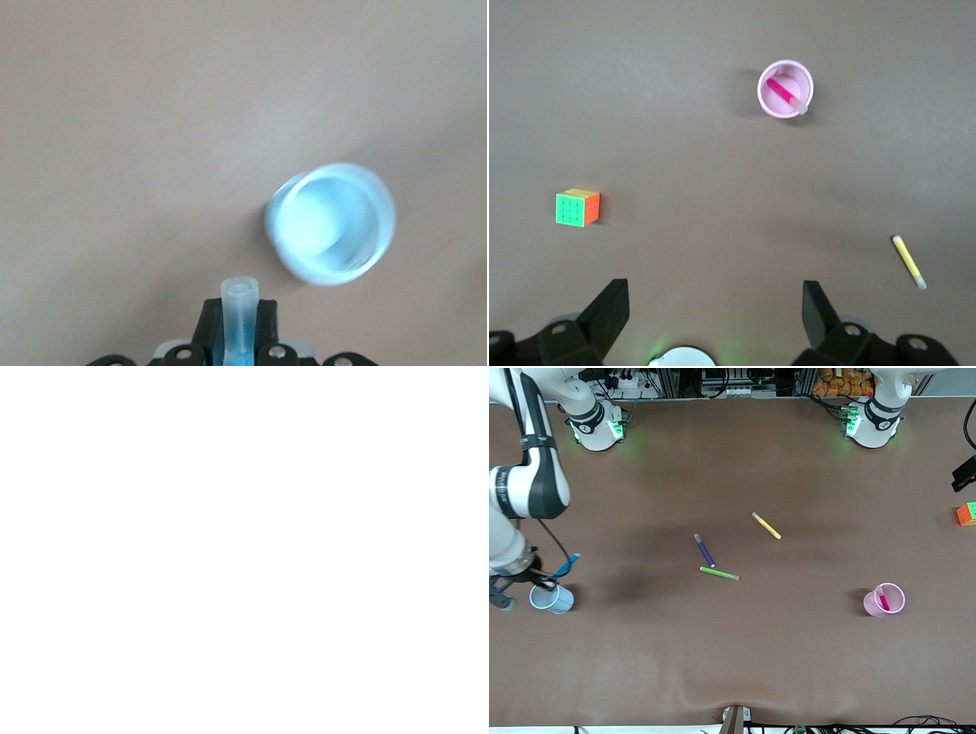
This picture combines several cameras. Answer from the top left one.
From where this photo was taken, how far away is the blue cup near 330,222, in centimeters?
The camera is separated from the blue cup near 330,222 by 39.2 cm.

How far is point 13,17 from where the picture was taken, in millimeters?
Point 13,17 sits 396 mm from the camera.

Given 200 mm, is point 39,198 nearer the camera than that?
no

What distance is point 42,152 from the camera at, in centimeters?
The estimated depth of point 42,152 from the camera is 39.4 cm.

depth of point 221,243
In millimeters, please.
The z-distance from the camera to point 221,243 is 398 mm.

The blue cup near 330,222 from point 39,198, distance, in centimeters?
A straight line from the blue cup near 330,222 to point 39,198 would be 28.6 cm long.

